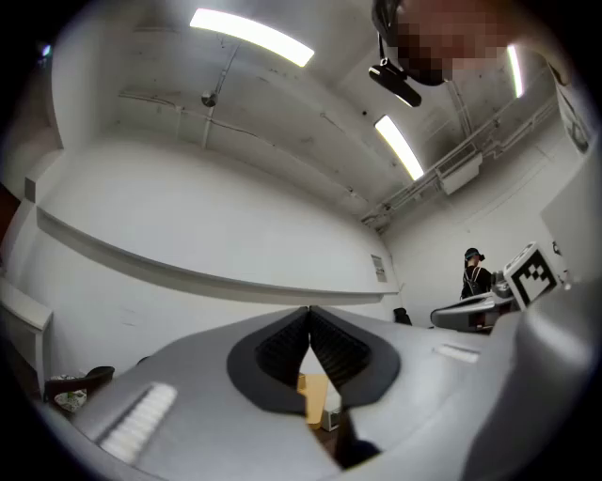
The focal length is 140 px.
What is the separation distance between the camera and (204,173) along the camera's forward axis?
1.311m

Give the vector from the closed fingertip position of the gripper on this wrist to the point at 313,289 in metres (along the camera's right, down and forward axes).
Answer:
(0.104, 0.478, 1.309)

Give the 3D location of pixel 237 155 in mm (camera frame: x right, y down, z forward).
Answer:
(-884, -1131, 1658)

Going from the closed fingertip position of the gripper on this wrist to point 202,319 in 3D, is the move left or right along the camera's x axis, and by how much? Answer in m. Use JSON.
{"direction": "left", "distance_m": 0.776}

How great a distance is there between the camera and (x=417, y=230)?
261.3 centimetres

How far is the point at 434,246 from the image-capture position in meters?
2.243

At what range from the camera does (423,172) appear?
161.8 cm

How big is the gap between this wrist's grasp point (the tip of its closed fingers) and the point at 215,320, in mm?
1220

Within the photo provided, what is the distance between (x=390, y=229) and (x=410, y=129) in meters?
2.268

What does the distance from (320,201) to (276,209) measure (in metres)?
0.977

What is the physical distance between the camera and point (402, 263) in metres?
2.729

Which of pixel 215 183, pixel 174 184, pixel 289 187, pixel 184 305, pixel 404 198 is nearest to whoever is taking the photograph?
pixel 184 305

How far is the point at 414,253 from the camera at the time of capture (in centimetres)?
255.9

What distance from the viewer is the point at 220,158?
154.6cm

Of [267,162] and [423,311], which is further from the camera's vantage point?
[423,311]

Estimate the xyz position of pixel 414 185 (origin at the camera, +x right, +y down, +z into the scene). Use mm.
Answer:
(2181, -1047, 2262)

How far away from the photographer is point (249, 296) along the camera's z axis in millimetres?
1176

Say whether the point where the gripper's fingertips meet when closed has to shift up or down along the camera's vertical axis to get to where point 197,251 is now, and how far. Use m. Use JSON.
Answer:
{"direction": "down", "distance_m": 0.044}

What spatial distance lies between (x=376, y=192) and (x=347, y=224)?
3.095ft

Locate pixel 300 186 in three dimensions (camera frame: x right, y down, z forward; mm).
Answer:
(-38, -840, 2186)

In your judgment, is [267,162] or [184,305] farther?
[267,162]

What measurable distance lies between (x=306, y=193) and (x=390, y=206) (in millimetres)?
1575

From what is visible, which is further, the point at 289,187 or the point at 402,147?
the point at 289,187

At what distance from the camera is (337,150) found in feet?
6.197

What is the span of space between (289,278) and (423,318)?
9.139 ft

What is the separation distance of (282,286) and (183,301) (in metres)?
0.831

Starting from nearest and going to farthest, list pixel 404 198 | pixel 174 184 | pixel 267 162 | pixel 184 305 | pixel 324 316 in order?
pixel 324 316
pixel 184 305
pixel 174 184
pixel 267 162
pixel 404 198
